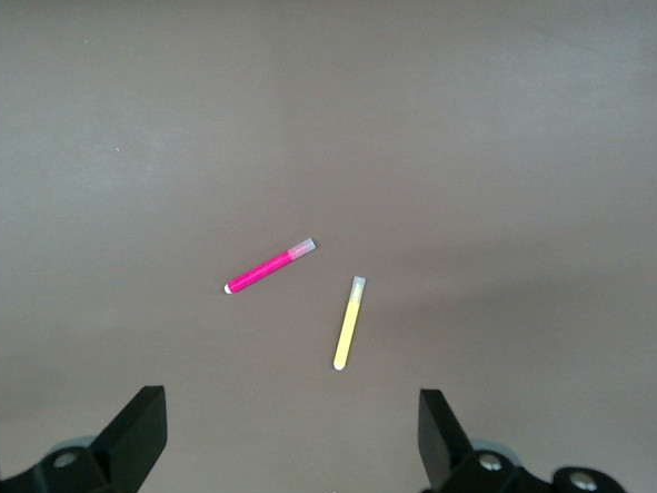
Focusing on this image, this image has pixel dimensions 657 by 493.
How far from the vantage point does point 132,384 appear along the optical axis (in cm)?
58.7

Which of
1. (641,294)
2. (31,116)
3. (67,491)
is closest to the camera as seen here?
(67,491)

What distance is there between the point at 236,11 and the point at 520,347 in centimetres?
59.4

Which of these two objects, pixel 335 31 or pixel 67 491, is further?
pixel 335 31

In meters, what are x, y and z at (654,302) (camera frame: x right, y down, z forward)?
(0.472, 0.081, 0.622)

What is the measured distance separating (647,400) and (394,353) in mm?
395

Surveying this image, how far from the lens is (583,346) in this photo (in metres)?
0.625

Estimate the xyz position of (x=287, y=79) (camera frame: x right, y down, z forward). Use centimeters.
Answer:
(-5.3, -21.2, 54.4)

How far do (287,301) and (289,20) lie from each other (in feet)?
1.185

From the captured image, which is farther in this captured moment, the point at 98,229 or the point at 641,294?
the point at 641,294

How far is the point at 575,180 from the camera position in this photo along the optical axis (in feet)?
1.932

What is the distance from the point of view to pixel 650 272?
2.020 ft

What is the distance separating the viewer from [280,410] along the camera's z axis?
23.93 inches

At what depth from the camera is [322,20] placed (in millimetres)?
536

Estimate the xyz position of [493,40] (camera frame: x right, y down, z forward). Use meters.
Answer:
(0.214, -0.268, 0.554)

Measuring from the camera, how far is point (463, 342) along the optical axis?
61.1 centimetres

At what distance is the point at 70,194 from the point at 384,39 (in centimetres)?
44.8

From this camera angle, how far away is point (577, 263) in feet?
1.988

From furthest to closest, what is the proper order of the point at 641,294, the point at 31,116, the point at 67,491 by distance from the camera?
the point at 641,294, the point at 31,116, the point at 67,491

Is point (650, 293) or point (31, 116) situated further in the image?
point (650, 293)

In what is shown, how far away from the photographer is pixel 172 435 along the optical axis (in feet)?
1.974

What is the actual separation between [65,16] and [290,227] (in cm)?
37.8

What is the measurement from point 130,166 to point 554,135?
56.1 cm
